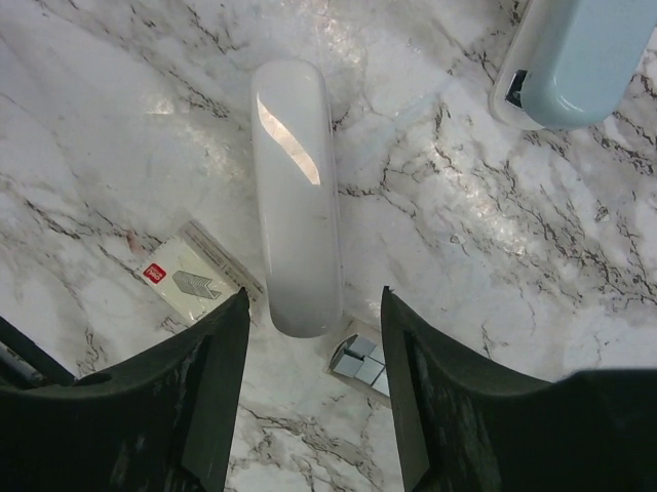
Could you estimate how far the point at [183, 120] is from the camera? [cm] around 18.4 cm
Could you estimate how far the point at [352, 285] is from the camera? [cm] around 20.7 cm
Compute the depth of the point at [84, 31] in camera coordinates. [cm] around 17.4 cm
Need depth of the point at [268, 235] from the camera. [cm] around 15.0 cm
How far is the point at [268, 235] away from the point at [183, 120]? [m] around 0.078 m
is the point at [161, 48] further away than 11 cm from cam yes
